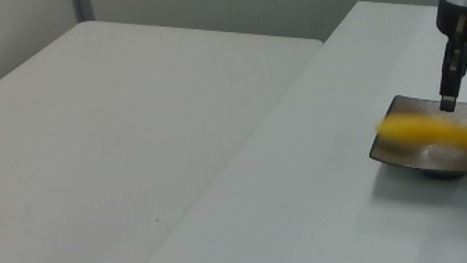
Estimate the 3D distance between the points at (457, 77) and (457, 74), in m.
0.006
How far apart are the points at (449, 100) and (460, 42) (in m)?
0.099
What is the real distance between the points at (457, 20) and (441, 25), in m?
0.031
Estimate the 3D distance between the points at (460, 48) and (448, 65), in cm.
3.1
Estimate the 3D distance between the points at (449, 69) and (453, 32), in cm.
4.9
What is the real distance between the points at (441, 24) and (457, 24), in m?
0.028
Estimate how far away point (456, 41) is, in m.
1.161
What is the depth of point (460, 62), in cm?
118.8
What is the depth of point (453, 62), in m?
1.165
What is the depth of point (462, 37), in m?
1.154
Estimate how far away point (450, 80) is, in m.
1.178
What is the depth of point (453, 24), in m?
1.146
